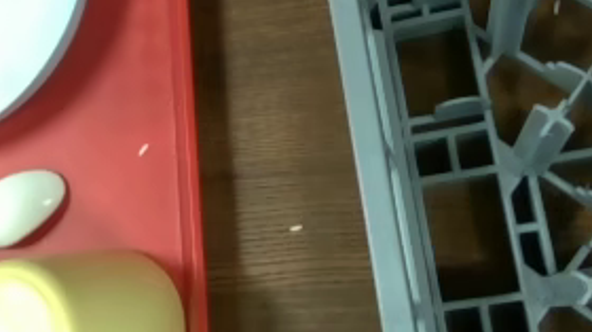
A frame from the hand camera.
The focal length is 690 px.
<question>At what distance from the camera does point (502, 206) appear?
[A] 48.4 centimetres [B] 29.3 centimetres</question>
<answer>B</answer>
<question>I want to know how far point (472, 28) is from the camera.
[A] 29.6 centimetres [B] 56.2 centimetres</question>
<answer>A</answer>
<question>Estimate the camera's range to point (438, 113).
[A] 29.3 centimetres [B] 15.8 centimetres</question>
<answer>A</answer>
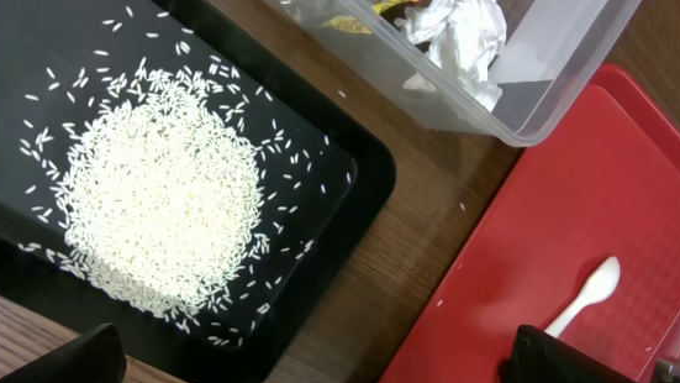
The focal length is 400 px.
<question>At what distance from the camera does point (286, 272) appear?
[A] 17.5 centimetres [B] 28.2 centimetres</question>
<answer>B</answer>
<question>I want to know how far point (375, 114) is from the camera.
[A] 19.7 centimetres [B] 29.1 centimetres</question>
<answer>B</answer>
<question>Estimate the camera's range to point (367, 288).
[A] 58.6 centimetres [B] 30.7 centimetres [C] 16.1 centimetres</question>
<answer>B</answer>
